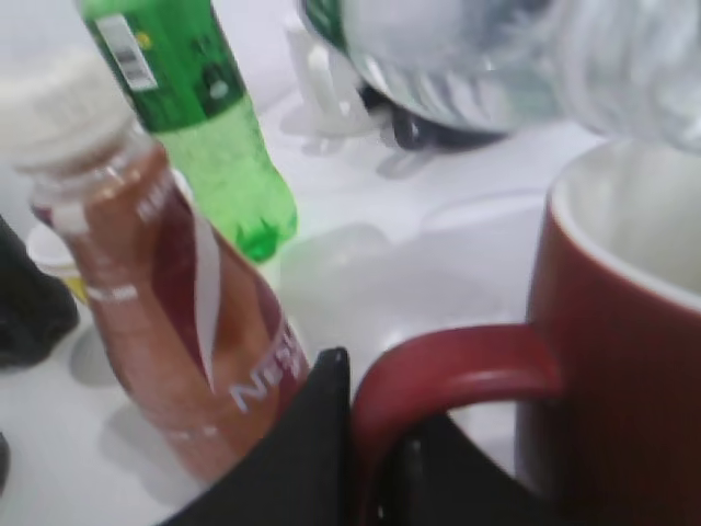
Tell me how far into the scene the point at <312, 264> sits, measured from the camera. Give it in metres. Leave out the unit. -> 0.314
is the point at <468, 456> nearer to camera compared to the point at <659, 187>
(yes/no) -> Yes
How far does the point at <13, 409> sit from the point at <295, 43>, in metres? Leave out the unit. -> 0.302
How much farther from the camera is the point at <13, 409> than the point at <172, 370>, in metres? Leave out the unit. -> 0.125
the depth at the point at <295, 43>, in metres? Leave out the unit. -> 0.412
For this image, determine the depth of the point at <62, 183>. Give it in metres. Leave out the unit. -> 0.133
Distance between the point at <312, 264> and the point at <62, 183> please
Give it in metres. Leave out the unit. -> 0.189
